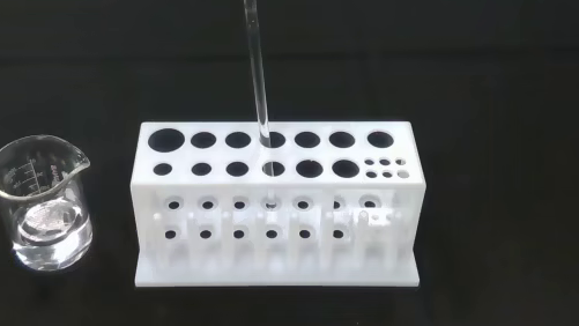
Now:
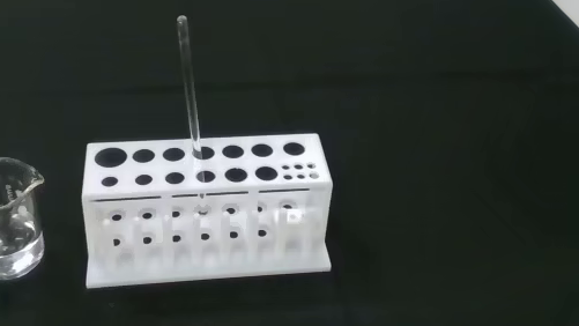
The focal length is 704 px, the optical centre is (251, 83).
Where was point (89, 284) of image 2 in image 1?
[138, 282]
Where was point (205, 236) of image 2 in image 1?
[271, 233]
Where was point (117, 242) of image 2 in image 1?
[172, 234]
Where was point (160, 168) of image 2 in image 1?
[221, 155]
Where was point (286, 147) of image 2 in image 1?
[370, 137]
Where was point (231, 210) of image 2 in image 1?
[303, 205]
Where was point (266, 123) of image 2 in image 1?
[352, 101]
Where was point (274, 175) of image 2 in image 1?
[355, 171]
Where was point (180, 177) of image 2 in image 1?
[244, 168]
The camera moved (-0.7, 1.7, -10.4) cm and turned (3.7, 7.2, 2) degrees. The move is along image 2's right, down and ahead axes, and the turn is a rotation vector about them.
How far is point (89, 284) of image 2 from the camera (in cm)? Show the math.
Same point in image 1: (138, 282)
Lens distortion: small
Corrected for the turn = (138, 282) rotated by (-3.7, -7.2, -2) degrees = (50, 344)
Parallax in y = 344 - 284 = 60 px
Pixels from centre = 344 - 83 = 261 px
Depth = (focal length · move down - pixels from centre · move ahead) / parallax = (704 · 1.7 - 261 · (-10.4)) / 60 = (1196.8 - (-2714.4)) / 60 = 3911.2 / 60 = 65.2 cm
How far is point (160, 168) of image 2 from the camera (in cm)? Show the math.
Same point in image 1: (221, 155)
Lens distortion: small
Corrected for the turn = (221, 155) rotated by (-3.7, -7.2, -2) degrees = (134, 205)
Parallax in y = 205 - 168 = 37 px
Pixels from centre = 205 - 83 = 122 px
Depth = (focal length · move down - pixels from centre · move ahead) / parallax = (704 · 1.7 - 122 · (-10.4)) / 37 = (1196.8 - (-1268.8)) / 37 = 2465.6 / 37 = 66.6 cm
